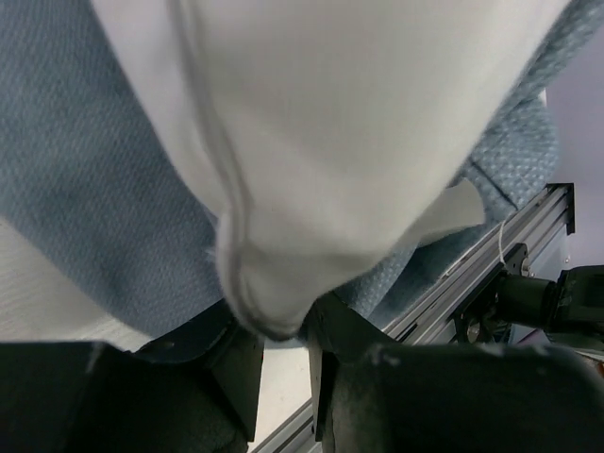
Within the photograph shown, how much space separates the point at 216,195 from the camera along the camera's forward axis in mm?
127

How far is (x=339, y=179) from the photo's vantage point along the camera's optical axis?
0.419ft

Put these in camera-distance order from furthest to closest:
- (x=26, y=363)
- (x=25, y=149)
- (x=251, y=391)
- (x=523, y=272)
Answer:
1. (x=523, y=272)
2. (x=25, y=149)
3. (x=251, y=391)
4. (x=26, y=363)

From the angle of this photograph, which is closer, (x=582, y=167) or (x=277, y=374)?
(x=277, y=374)

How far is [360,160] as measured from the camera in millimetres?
127

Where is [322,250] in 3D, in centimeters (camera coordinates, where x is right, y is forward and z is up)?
(0.8, 13.1, -0.8)

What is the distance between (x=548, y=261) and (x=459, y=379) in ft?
2.343

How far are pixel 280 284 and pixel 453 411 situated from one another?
9.9 cm

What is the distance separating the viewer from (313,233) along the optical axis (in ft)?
0.423

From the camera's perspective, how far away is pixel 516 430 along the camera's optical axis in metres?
0.029

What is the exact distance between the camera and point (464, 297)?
43.8cm

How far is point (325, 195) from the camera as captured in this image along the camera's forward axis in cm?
12.8

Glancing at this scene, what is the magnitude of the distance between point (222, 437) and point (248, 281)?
0.059 m

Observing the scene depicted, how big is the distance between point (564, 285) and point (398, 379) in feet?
1.589

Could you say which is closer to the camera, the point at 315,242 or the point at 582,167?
the point at 315,242

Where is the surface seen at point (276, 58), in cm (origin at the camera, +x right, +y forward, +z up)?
(-0.7, 11.4, 5.2)

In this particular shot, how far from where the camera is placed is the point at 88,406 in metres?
0.031

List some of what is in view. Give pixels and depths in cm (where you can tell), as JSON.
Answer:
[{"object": "dusty-blue pillowcase", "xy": [104, 189]}, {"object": "white pillow", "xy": [359, 142], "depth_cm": 12.5}]
